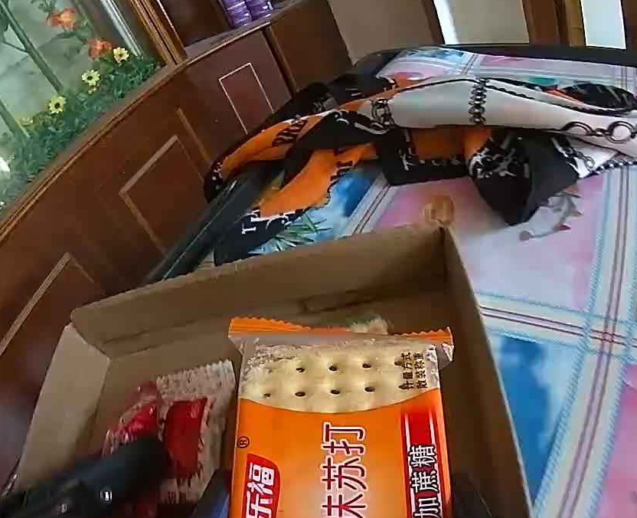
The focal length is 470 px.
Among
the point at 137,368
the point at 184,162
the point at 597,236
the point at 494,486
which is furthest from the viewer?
the point at 184,162

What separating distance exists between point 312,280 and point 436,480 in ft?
0.404

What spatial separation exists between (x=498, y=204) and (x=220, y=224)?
194mm

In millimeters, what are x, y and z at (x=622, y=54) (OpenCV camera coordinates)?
(290, -223, 366)

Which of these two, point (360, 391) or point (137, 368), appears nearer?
point (360, 391)

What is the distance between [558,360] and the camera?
0.173 meters

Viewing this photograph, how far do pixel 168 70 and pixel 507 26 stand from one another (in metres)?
0.939

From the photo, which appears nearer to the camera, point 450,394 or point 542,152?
point 450,394

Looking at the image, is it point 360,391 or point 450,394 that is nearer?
point 360,391

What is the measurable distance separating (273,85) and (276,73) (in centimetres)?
3.7

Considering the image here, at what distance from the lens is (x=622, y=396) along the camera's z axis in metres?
0.150

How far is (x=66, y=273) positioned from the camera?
2.953ft

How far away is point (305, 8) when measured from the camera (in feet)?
4.363

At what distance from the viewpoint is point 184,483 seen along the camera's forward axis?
0.158 meters

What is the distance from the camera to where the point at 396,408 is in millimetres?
114

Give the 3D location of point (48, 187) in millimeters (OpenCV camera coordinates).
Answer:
(-550, -173, 852)

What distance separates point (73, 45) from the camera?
37.80 inches

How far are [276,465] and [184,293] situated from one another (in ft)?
0.434

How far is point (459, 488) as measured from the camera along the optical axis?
0.096m

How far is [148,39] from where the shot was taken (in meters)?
1.089

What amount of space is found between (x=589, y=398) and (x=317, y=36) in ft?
4.822

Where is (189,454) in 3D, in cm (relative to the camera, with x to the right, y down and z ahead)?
(-5.1, 7.4, 16.7)

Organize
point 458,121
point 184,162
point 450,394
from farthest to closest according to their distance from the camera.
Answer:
1. point 184,162
2. point 458,121
3. point 450,394
